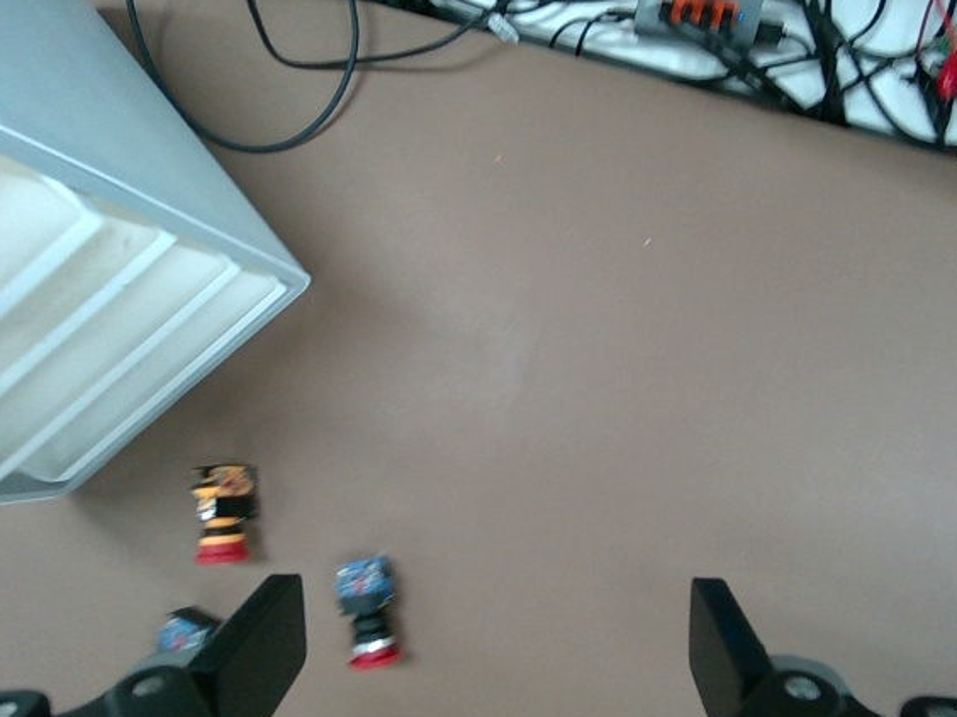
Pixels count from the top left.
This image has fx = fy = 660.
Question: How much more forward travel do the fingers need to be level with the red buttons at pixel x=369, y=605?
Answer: About 31.1cm, forward only.

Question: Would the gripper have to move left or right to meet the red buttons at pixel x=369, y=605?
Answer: Confirmed: left.

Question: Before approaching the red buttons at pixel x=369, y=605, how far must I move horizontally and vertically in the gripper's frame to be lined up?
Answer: Move 11.6cm to the left and 14.4cm down.

